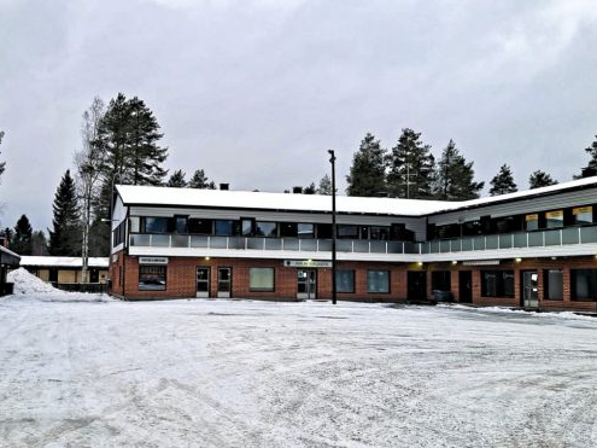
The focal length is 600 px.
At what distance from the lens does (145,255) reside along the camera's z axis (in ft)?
124

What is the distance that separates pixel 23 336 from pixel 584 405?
12.8 m

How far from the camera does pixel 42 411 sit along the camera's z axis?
276 inches

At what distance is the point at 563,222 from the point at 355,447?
31.7 meters

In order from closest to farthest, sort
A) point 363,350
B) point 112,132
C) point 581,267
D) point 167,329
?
point 363,350 < point 167,329 < point 581,267 < point 112,132

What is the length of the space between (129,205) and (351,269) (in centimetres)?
1634

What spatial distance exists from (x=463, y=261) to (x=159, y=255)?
1968 centimetres

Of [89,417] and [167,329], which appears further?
[167,329]

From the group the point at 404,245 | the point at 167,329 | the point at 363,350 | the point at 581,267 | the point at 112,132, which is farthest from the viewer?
the point at 112,132

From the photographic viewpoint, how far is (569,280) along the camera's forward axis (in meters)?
33.1

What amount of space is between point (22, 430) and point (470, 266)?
36.7m

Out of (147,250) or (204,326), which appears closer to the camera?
(204,326)

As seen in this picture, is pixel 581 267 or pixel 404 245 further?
pixel 404 245

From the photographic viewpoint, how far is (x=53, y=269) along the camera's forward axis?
68296 millimetres

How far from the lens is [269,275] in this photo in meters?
41.3

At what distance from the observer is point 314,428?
22.7 ft

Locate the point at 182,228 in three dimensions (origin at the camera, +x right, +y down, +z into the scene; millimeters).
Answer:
(-7857, 333, 40049)

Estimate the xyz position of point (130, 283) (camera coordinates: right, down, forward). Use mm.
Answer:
(-10849, 3832, 37914)

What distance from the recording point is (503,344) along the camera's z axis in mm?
15891

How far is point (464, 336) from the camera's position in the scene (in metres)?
18.0

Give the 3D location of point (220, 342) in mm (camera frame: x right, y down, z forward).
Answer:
(-1896, 2852, 14311)

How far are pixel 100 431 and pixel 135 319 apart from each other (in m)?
15.2

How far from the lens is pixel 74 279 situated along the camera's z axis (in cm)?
6816
